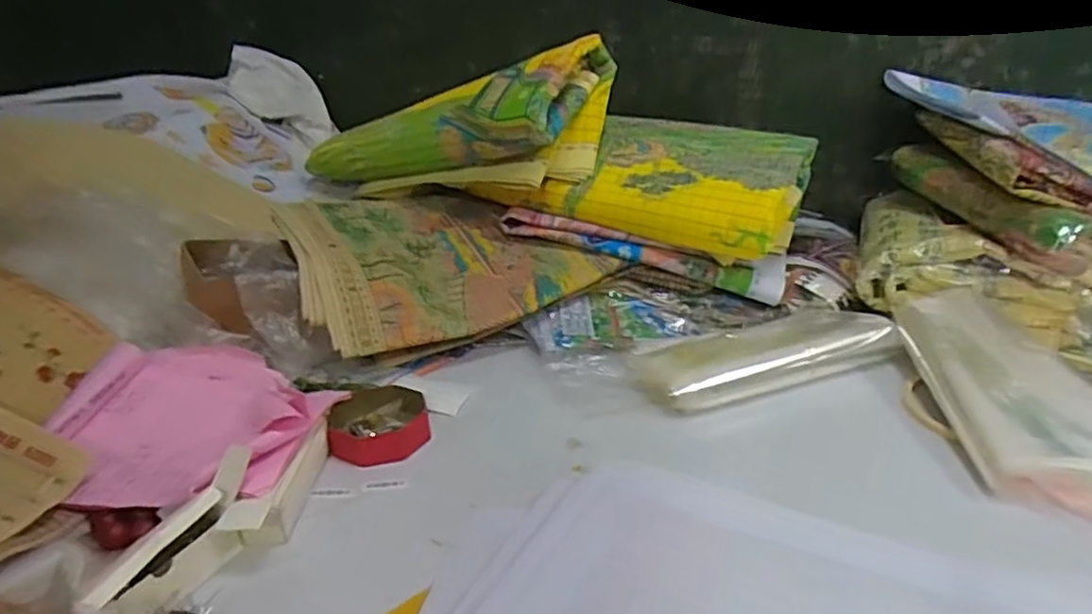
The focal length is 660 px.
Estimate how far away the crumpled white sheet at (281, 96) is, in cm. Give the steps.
Edges: (229, 63), (338, 131)
Physical size ≈ 27.4 cm
Size in pixels = √((338 - 229)² + (131 - 63)²) = 128 px
Distance from the camera = focal length × physical size / size in pixels = 660 × 27.4 / 128 = 141.3 cm
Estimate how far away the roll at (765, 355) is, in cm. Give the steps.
Edges: (640, 388), (895, 325)
Physical size ≈ 35.9 cm
Size in pixels = √((895 - 640)² + (388 - 325)²) = 263 px
Distance from the camera = focal length × physical size / size in pixels = 660 × 35.9 / 263 = 90.1 cm
